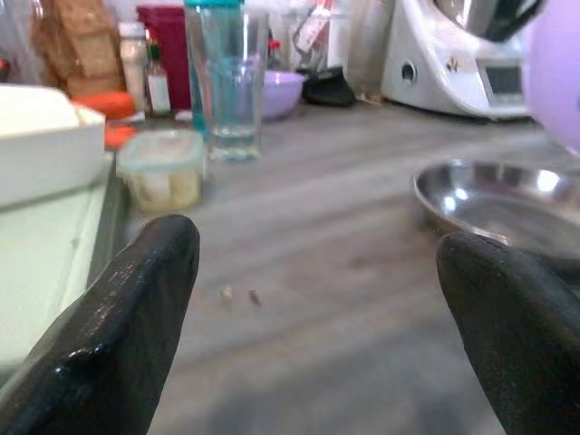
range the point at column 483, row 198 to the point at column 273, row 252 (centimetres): 18.9
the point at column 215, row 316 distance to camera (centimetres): 19.2
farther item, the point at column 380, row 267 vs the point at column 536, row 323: point at column 380, row 267
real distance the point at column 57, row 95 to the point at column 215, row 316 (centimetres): 25.2
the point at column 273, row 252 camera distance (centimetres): 24.8
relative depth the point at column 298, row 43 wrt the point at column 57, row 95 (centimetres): 38.8
